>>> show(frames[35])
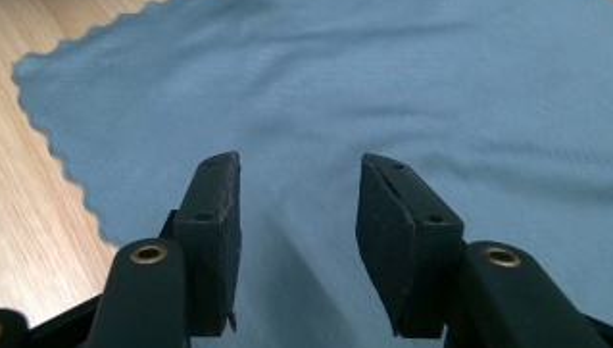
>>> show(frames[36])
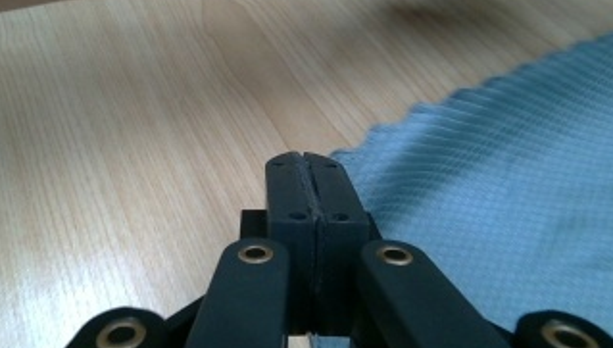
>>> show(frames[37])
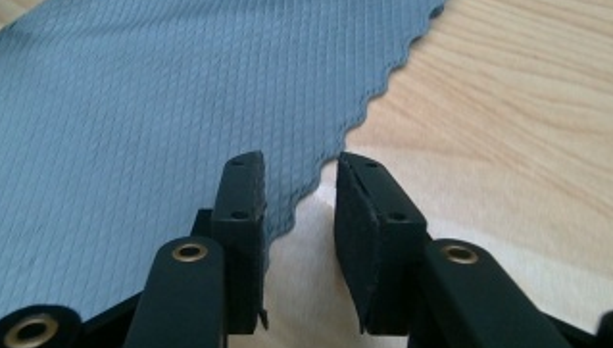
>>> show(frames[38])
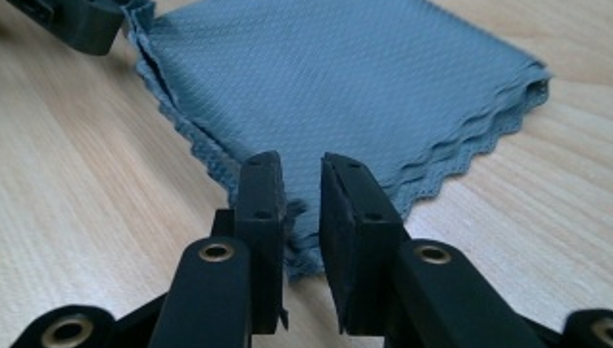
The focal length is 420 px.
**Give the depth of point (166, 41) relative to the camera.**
Roughly 17.5 cm

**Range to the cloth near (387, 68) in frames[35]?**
Roughly 17.9 cm

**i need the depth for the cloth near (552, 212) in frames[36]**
Roughly 15.2 cm

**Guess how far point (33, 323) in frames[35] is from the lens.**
Roughly 11.6 cm

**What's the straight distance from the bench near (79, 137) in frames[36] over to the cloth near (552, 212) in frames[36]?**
Roughly 17.1 cm

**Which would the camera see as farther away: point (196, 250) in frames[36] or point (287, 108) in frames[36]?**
Point (287, 108) in frames[36]

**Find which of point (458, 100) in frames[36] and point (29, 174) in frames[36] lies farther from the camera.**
Point (458, 100) in frames[36]

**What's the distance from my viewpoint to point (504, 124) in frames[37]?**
Roughly 13.2 cm

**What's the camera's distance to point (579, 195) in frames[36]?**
Roughly 15.8 cm

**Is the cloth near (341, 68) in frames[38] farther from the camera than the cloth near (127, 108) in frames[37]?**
Yes

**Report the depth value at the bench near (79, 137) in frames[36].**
Roughly 14.7 cm

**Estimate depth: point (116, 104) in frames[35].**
Roughly 15.7 cm

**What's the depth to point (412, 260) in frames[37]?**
Roughly 7.3 cm

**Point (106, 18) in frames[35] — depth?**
Roughly 18.0 cm

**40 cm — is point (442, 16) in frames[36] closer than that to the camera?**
Yes

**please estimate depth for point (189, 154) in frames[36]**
Roughly 14.8 cm

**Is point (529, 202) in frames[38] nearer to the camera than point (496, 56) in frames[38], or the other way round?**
Point (529, 202) in frames[38]

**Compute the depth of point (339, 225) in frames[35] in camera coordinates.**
Roughly 14.1 cm

